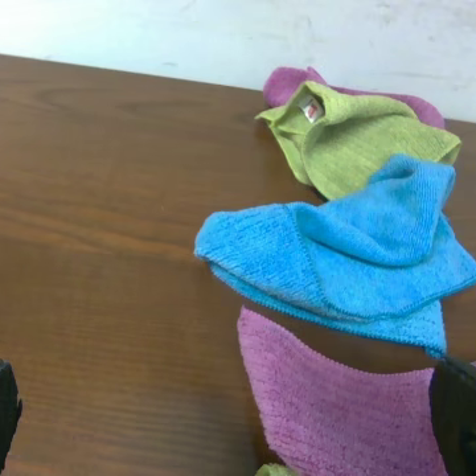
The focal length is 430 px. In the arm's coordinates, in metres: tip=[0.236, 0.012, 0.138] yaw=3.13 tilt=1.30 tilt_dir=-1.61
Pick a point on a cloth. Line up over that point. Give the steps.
Cloth: pixel (355, 262)
Going straight down, the gripper lands: below the image
Gap right in the image ≈ 0.115 m
Gap up in the image ≈ 0.186 m
Image right, in the arm's axes = (cos(yaw), sin(yaw)) = (cos(3.13), sin(3.13)) = (-1.000, 0.012)
Image up, in the arm's axes = (-sin(yaw), cos(yaw)) = (-0.012, -1.000)
Move = gap right * image right + gap up * image up = 0.115 * (-1.000, 0.012) + 0.186 * (-0.012, -1.000) = (-0.117, -0.185) m
Target = tip + move = (0.236, 0.012) + (-0.117, -0.185) = (0.119, -0.173) m
Distance to move = sqrt((-0.117)^2 + (-0.185)^2) = 0.219 m
Lined up before the move (within 0.02 m)? 0.219 >= 0.02, so no
